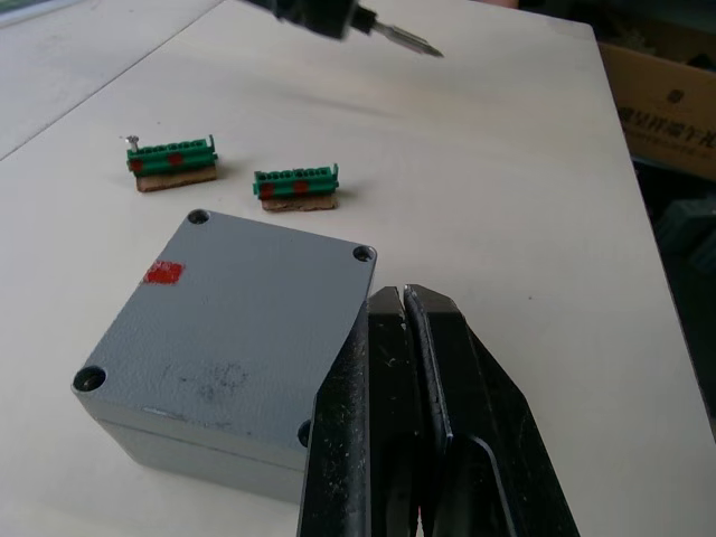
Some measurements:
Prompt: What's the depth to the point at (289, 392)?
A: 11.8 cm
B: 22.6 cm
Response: A

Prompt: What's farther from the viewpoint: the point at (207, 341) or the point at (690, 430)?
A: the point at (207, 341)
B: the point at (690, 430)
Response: B

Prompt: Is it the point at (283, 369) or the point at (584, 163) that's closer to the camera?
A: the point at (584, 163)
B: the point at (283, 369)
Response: B

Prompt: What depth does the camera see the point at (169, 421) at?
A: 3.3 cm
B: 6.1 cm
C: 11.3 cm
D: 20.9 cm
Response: C

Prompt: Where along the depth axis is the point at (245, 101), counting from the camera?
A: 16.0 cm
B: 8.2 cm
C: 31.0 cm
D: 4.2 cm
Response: C

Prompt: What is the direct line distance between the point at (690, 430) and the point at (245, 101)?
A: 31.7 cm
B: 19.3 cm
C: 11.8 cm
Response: A

